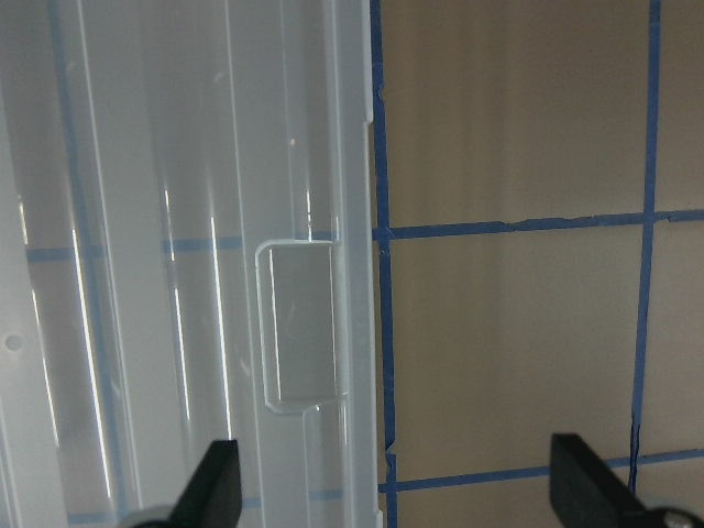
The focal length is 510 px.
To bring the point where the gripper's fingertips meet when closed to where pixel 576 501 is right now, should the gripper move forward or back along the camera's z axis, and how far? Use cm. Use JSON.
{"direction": "back", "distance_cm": 3.1}

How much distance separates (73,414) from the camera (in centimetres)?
43.1

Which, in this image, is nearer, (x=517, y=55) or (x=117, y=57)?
(x=117, y=57)

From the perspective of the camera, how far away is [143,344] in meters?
0.427

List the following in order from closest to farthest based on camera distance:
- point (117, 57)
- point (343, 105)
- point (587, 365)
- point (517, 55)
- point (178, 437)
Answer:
point (343, 105) < point (117, 57) < point (517, 55) < point (178, 437) < point (587, 365)

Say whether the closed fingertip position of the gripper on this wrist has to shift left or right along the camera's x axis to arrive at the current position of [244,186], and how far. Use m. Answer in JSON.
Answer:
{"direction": "left", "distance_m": 0.103}

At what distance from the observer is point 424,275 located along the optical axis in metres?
0.442

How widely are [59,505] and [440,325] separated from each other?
37.1 cm

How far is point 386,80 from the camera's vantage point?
1.340 ft

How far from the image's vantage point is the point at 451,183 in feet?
1.409

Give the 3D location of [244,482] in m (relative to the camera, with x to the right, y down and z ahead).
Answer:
(-0.103, 0.201, 0.459)

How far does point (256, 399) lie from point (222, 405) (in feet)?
0.099

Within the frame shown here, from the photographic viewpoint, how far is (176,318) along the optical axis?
1.396 feet

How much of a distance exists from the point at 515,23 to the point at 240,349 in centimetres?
35.3

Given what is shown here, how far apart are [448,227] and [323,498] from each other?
27.4 cm

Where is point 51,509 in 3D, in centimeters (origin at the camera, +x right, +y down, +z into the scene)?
(-27.1, 21.9, 44.4)

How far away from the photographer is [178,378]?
0.435m

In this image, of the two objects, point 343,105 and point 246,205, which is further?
point 246,205

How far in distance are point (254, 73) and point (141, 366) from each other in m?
0.260

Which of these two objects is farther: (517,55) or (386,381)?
(386,381)

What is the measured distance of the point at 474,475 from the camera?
0.483m

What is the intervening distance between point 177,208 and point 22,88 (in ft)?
0.466

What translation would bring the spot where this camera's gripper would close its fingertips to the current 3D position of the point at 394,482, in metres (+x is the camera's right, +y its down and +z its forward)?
(0.023, 0.148, 0.317)

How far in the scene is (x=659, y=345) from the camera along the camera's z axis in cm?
47.8

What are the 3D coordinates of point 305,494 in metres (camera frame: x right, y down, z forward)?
(-0.049, 0.215, 0.468)

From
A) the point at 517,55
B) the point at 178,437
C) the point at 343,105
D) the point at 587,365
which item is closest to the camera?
the point at 343,105

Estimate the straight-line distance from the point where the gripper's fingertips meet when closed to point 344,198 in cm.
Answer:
11.8
